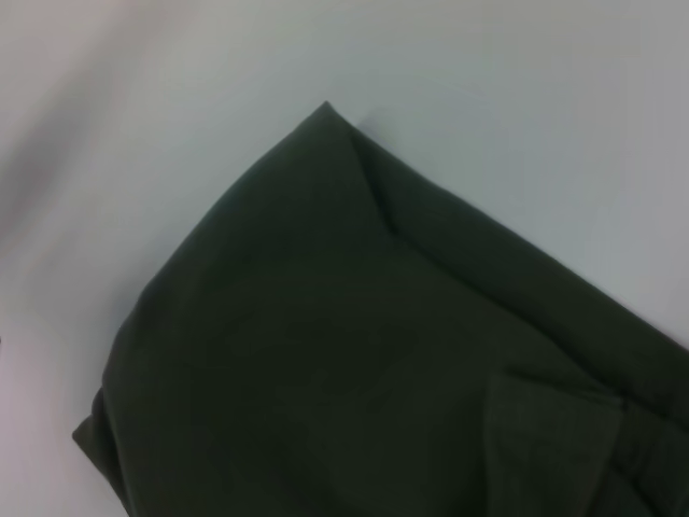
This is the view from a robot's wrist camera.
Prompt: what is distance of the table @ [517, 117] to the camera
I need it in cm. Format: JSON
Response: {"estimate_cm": 34.4}

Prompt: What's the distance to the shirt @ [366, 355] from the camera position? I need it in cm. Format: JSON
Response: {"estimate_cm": 31.8}

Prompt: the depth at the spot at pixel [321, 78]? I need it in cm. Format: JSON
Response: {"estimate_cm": 39.4}

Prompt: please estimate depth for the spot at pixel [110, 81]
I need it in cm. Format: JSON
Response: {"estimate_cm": 44.7}

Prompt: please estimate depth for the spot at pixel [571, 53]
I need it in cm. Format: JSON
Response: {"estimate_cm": 34.7}

